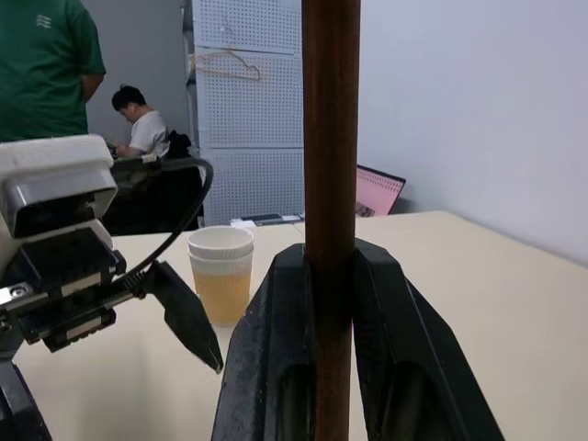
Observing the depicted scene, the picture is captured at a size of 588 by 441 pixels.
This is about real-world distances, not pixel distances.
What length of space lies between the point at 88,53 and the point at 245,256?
1.21 m

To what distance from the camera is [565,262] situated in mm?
596

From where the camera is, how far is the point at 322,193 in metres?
0.08

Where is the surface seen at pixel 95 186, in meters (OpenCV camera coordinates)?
(-0.089, -0.016, 0.166)

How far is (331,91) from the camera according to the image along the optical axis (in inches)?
2.95

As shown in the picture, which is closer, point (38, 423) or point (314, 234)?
point (314, 234)

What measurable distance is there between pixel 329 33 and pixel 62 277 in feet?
0.56

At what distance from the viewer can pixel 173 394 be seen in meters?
0.30

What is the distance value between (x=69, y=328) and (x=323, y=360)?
0.18 metres

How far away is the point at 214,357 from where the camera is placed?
0.20 m

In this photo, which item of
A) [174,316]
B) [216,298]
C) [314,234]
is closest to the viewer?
[314,234]

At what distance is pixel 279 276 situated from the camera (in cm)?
7.8

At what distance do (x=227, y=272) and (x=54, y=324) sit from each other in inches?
7.86

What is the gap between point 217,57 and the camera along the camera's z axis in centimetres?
123.3

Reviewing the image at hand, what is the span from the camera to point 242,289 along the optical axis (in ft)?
1.31

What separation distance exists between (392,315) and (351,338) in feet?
0.10

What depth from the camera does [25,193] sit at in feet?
0.48

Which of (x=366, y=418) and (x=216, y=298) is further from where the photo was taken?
(x=216, y=298)

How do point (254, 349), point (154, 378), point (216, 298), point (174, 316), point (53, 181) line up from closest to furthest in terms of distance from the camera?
point (254, 349) → point (53, 181) → point (174, 316) → point (154, 378) → point (216, 298)

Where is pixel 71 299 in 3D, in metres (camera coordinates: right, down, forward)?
(-0.123, 0.045, 0.203)

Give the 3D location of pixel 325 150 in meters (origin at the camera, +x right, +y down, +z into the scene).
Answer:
(0.008, -0.015, 0.078)

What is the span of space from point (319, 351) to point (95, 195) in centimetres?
13.5
